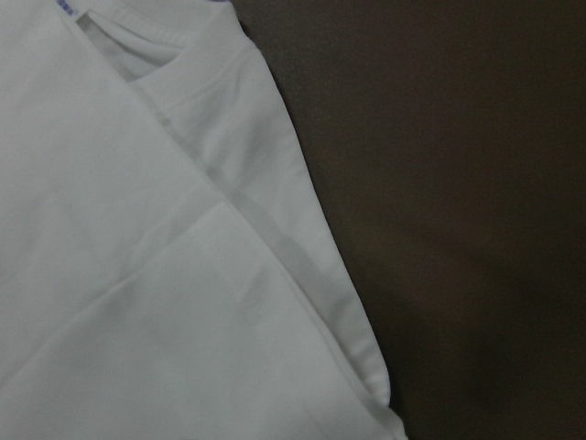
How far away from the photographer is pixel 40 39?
0.218m

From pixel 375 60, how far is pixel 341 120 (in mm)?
30

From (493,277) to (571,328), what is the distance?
0.032 metres

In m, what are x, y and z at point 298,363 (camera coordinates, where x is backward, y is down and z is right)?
(-0.173, 0.059, 0.002)

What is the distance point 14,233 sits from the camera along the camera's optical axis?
0.213m

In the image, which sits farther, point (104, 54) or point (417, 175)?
point (104, 54)

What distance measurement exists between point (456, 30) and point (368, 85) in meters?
0.043

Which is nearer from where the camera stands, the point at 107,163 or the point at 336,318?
the point at 336,318

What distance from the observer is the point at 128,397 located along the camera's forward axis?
18.6 centimetres

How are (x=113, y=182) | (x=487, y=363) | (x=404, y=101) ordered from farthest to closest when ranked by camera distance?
1. (x=113, y=182)
2. (x=404, y=101)
3. (x=487, y=363)

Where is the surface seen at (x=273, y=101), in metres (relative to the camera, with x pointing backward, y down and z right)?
(-0.191, -0.053, -0.009)

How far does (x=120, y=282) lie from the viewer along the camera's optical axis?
0.642 feet

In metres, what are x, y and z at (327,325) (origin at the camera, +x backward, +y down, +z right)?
(-0.173, 0.044, 0.014)

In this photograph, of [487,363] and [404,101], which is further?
[404,101]

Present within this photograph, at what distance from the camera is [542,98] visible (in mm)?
169

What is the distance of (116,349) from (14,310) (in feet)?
0.199

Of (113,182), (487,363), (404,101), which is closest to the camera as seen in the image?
(487,363)

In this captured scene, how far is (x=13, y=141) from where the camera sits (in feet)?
0.720

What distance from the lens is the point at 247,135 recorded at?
0.191 m

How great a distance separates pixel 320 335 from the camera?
0.172 m

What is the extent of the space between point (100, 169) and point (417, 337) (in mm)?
165

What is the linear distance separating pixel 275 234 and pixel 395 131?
0.067 m

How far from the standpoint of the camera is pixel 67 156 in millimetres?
212
